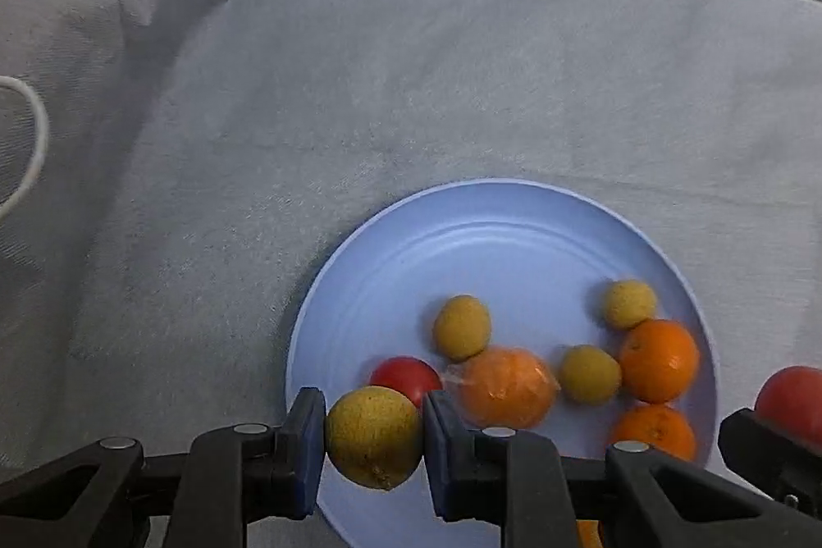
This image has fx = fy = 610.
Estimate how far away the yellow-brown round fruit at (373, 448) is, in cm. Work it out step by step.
Physical size ≈ 2.3 cm
Endpoints: (373, 386), (373, 488)
Size in pixels = 488 − 386 = 102 px
Distance = focal length × physical size / size in pixels = 610 × 2.3 / 102 = 13.8 cm
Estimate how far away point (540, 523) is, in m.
0.073
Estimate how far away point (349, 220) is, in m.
0.303
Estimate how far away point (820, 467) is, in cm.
11.2
